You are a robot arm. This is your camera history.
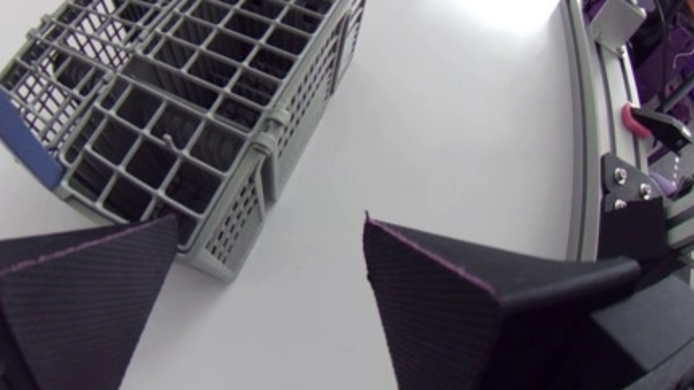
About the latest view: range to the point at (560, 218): 28.0 cm
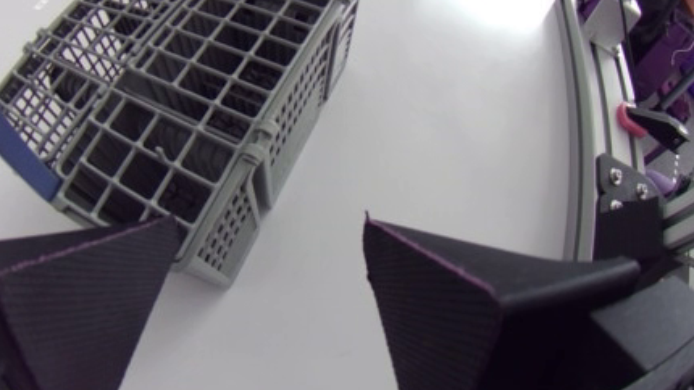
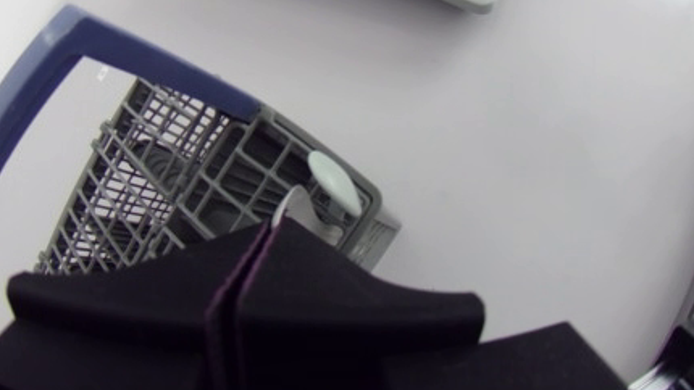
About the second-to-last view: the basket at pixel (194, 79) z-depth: 14.5 cm
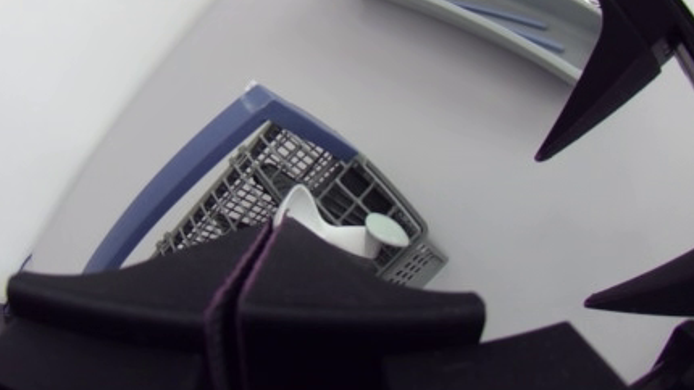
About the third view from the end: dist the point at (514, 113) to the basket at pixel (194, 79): 28.2 cm
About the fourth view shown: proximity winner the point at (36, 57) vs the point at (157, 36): the point at (36, 57)
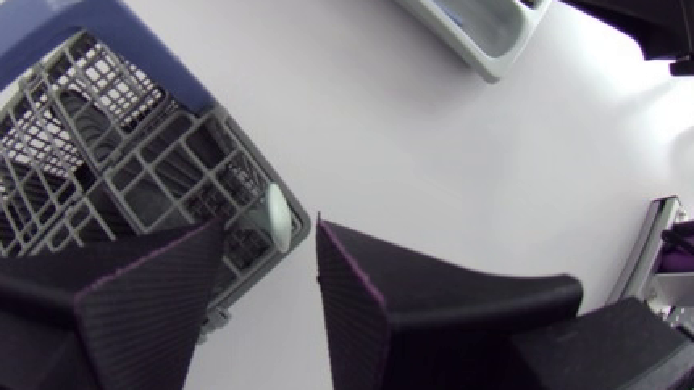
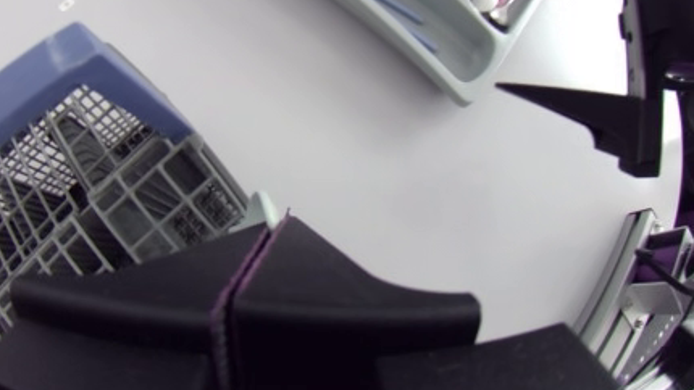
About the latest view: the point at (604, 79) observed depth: 37.2 cm
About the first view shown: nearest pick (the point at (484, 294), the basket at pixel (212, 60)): the point at (484, 294)
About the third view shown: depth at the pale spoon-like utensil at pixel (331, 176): 11.7 cm
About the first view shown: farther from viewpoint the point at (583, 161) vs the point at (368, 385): the point at (583, 161)
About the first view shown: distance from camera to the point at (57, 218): 21.0 cm
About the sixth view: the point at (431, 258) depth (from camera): 29.2 cm
